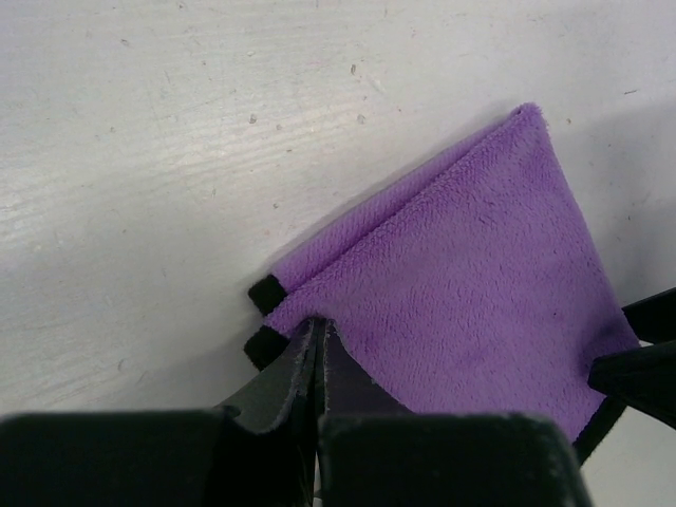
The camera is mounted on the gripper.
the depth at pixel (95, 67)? 125 millimetres
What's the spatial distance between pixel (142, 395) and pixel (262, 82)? 115 millimetres
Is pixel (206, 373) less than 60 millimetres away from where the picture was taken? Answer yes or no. no
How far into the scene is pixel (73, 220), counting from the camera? 126 millimetres
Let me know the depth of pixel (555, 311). 190 millimetres
